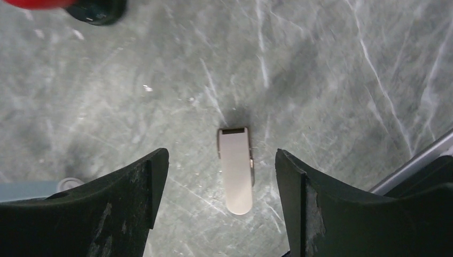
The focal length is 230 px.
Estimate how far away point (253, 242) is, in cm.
24.3
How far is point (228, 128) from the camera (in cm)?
20.2
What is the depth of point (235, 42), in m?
0.180
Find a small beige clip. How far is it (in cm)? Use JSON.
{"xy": [235, 170], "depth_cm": 17.9}
